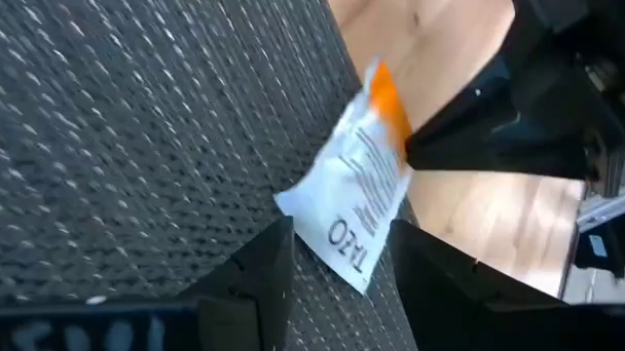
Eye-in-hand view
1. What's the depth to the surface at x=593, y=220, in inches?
13.5 inches.
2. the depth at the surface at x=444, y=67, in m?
0.193 metres.
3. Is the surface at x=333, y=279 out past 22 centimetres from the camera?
Nope.
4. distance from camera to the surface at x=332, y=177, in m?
0.131 metres.
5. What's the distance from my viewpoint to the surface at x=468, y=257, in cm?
7.8 centimetres.
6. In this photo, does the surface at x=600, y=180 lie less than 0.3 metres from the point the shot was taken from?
Yep.
